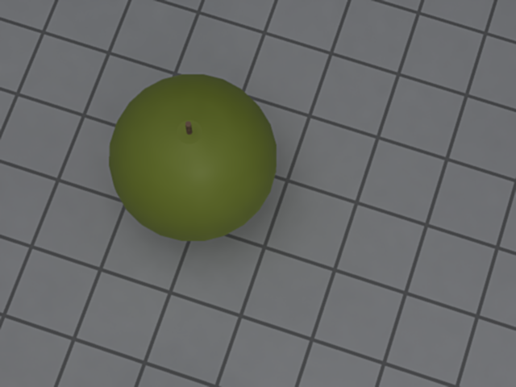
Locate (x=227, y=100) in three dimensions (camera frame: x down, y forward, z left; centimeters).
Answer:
(-4.1, 55.8, 1.3)

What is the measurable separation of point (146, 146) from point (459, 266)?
0.534 ft

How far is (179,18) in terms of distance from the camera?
2.097 ft

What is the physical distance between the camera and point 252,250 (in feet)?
1.983

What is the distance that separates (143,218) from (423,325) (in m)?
0.141

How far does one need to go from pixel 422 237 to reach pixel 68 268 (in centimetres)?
16.9

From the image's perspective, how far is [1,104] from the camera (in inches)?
24.63

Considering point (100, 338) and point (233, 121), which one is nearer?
point (233, 121)

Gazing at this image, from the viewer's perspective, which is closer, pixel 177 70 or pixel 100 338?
pixel 100 338

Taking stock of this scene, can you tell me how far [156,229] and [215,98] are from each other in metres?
0.064

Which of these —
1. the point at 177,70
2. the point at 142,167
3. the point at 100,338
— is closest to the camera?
the point at 142,167

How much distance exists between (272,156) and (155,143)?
0.179 feet

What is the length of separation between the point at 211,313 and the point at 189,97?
4.19 inches

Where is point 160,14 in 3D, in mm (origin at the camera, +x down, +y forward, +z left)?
(-90, 640, 49)

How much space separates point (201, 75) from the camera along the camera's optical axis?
0.573 meters

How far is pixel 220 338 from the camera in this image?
0.592m

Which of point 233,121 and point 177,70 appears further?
point 177,70

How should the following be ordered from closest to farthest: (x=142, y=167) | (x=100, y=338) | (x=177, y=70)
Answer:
(x=142, y=167) → (x=100, y=338) → (x=177, y=70)

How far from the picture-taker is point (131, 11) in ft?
2.100

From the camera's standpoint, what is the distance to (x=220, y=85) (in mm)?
565

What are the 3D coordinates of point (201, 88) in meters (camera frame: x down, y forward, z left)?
(-0.046, 0.559, 0.025)

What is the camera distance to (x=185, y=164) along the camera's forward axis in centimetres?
54.4

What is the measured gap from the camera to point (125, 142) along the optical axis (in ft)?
1.827
